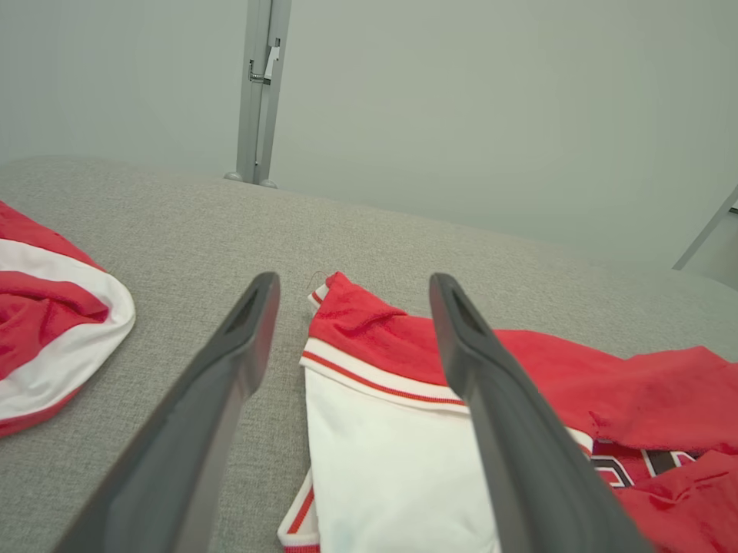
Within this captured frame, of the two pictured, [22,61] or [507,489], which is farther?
[22,61]

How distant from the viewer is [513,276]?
1.220 ft

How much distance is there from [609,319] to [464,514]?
0.27 m

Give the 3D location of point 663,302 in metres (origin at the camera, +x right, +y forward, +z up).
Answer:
(0.319, 0.421, -0.028)

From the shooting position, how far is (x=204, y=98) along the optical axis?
601mm

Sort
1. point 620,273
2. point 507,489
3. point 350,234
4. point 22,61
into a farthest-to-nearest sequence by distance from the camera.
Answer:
point 22,61 > point 620,273 > point 350,234 > point 507,489

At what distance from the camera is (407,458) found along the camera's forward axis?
177mm

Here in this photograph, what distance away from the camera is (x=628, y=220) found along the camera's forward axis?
0.77 m

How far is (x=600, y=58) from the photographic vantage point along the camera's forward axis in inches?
23.77

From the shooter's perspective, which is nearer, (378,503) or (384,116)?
(378,503)

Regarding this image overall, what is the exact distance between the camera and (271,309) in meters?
0.09

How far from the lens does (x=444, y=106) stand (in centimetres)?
63.9

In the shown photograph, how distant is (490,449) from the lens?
0.222 ft

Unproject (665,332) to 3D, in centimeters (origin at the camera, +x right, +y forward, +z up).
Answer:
(27.5, 36.1, -5.2)

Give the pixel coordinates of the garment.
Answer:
(379, 345)

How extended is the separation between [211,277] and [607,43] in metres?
0.70

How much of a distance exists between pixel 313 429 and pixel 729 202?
0.96 m

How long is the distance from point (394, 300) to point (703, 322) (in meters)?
0.36
